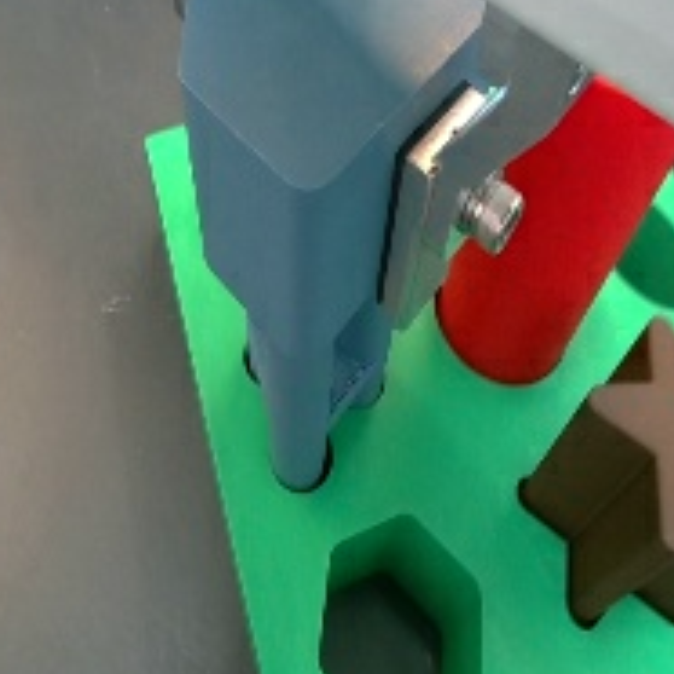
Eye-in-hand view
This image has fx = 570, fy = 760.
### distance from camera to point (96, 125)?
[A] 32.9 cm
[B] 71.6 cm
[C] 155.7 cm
A

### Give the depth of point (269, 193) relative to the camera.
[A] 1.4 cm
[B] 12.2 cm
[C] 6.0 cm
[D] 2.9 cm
B

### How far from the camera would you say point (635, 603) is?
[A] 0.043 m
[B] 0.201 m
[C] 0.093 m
B

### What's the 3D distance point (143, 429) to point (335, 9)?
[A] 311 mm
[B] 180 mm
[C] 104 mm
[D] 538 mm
B

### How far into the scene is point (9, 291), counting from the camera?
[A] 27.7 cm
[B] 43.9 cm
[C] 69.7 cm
A

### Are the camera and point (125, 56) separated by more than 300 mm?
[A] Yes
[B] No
A

